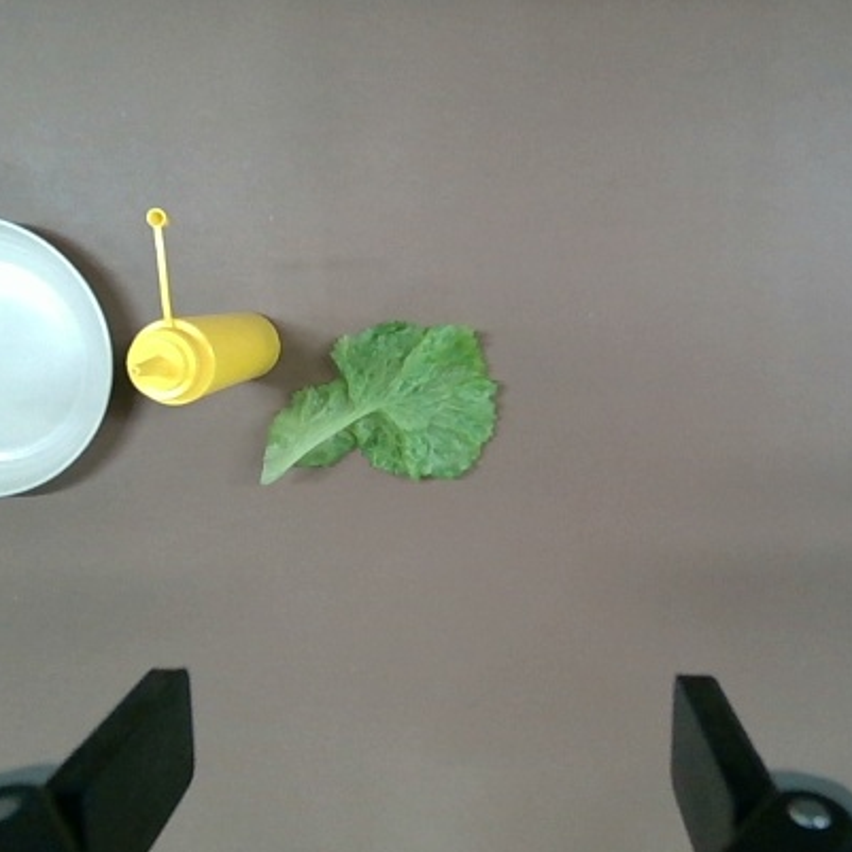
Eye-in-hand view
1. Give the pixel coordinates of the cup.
can't see any cup
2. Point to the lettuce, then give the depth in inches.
(x=394, y=402), 22.4 inches
